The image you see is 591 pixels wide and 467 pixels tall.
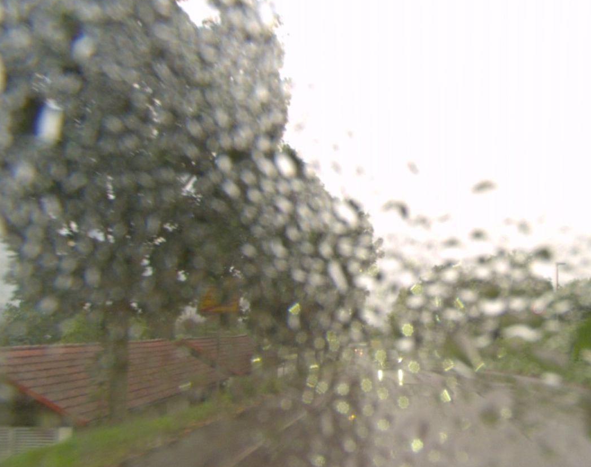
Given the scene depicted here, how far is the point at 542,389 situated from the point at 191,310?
1270 cm

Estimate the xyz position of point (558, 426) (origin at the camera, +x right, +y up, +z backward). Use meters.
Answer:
(4.60, -3.32, -7.87)

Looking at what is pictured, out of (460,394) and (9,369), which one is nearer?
(460,394)

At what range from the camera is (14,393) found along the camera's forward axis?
1438cm

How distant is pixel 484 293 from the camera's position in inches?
2260

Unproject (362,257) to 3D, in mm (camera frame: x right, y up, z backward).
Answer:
(3769, -1281, -28070)

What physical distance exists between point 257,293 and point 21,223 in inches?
415

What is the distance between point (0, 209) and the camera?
8.31 meters

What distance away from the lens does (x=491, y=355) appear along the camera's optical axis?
28245mm

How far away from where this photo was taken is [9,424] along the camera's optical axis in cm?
1423

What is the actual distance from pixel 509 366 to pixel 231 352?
1566 cm

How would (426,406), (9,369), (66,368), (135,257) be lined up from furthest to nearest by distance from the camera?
1. (66,368)
2. (9,369)
3. (426,406)
4. (135,257)

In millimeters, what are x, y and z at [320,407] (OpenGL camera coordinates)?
(565, -3829, -11095)

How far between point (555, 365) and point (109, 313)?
15517 millimetres

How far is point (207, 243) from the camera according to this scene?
9.70 m

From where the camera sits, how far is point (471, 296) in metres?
60.0

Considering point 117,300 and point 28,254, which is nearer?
point 28,254

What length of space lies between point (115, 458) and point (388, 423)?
14.8 feet

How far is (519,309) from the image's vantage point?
180 feet

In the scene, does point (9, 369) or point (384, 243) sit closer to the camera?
point (9, 369)

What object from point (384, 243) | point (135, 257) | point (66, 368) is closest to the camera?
point (135, 257)

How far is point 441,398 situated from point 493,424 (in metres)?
4.46

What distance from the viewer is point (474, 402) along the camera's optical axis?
11.6 m
